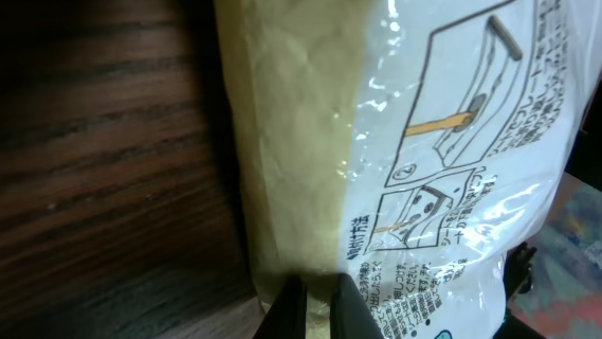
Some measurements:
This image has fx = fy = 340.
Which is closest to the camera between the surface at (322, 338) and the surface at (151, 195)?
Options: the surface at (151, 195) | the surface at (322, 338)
the surface at (151, 195)
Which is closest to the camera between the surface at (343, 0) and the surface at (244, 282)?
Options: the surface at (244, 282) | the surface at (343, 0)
the surface at (343, 0)
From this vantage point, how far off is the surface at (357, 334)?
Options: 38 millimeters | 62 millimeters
62 millimeters
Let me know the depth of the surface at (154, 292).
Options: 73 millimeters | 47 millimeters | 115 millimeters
73 millimeters
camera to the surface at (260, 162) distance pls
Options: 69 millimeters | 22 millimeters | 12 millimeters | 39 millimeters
69 millimeters
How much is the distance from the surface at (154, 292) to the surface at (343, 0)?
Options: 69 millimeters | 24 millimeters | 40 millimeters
69 millimeters
